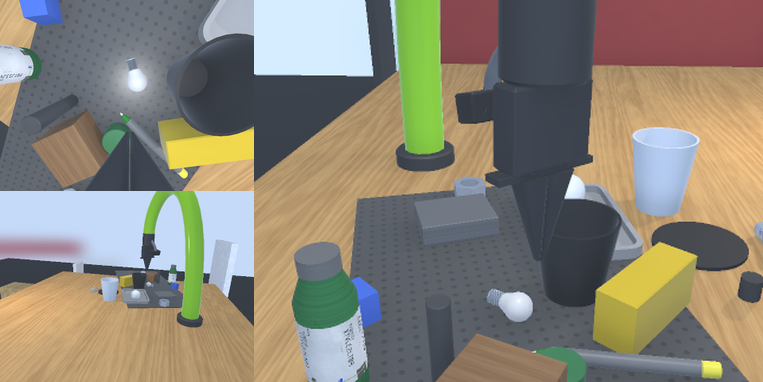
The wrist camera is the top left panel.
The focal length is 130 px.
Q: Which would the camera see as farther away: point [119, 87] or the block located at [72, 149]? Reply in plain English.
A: Point [119, 87] lies farther out.
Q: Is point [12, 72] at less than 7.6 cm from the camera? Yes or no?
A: No.
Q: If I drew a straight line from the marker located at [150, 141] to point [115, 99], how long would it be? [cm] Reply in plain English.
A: I'd say 8.1 cm.
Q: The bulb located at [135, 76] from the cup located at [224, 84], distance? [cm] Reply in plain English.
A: Best guess: 10.3 cm.
